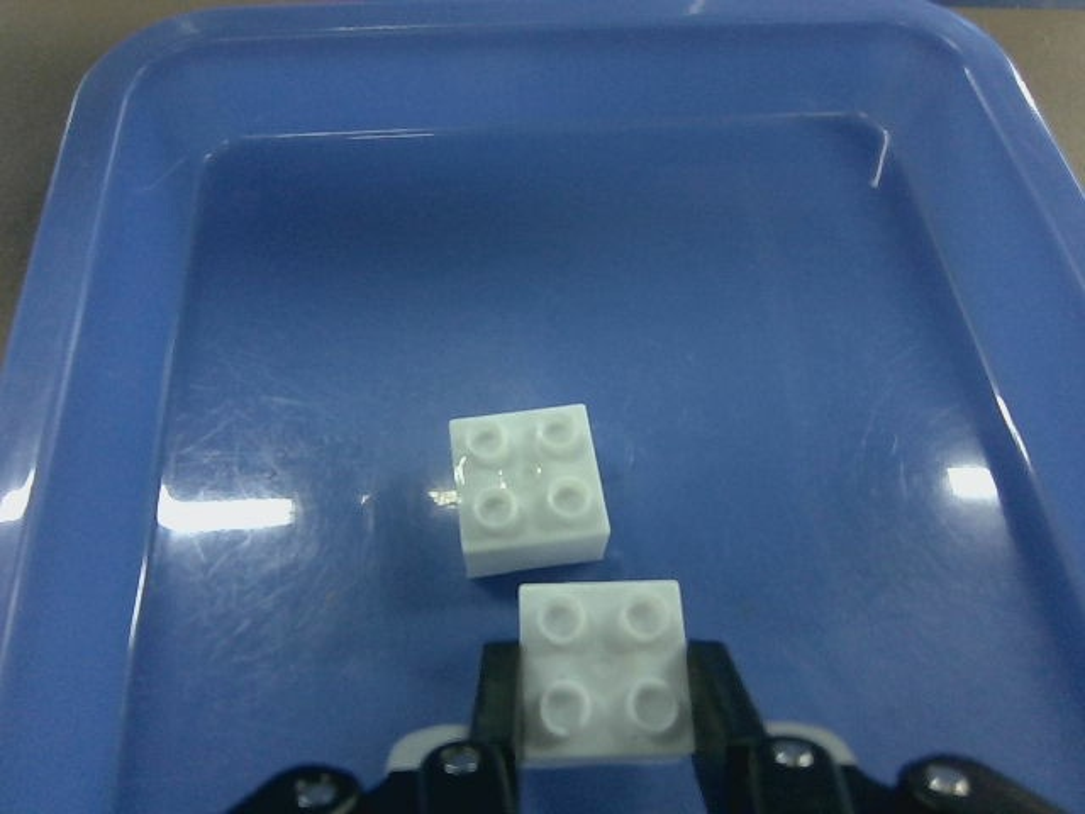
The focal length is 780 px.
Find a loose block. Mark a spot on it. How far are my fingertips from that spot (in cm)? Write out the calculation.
Where the fingertips would meet: at (605, 696), depth ≈ 16.0 cm
Loose block: at (528, 490), depth ≈ 17.1 cm
Forward = object depth - fingertip depth = 17.1 - 16.0 = 1.1 cm
Right of the fingertips ≈ -1.6 cm
Down from the fingertips ≈ -4.1 cm
Distance = sqrt(forward^2 + right^2 + down^2) = sqrt(1.1^2 + (-1.6)^2 + (-4.1)^2) = 4.5 cm
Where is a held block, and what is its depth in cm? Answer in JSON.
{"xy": [604, 675], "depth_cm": 14.5}
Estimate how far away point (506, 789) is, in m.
0.106
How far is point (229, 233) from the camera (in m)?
0.229
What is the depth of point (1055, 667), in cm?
17.6
